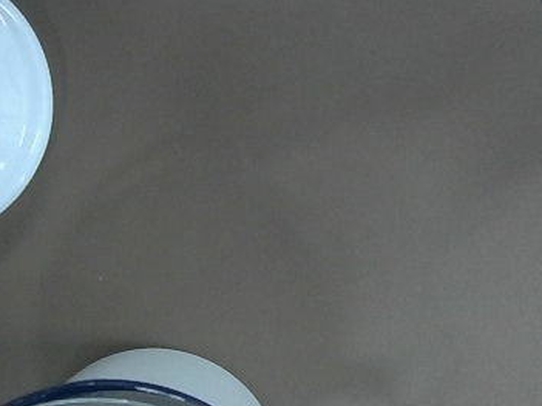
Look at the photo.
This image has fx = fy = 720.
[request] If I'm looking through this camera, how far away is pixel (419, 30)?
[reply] 28.2cm
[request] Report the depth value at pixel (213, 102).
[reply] 27.8cm
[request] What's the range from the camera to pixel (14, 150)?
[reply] 26.1cm
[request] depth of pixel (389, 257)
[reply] 27.7cm
